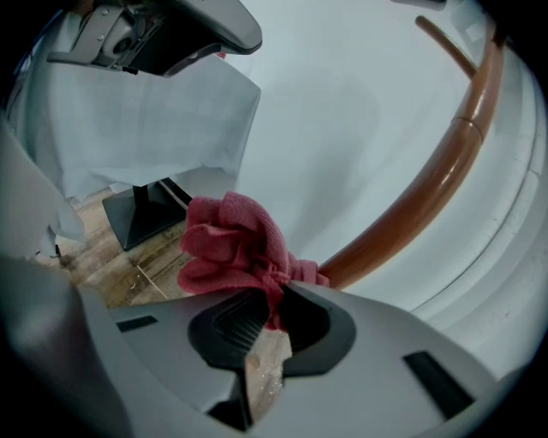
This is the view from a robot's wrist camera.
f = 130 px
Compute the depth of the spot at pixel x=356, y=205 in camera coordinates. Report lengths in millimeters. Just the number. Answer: 448
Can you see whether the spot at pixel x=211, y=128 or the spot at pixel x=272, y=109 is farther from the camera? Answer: spot at pixel x=272, y=109
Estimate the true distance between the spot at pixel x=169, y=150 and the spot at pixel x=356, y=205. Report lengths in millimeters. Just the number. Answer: 635
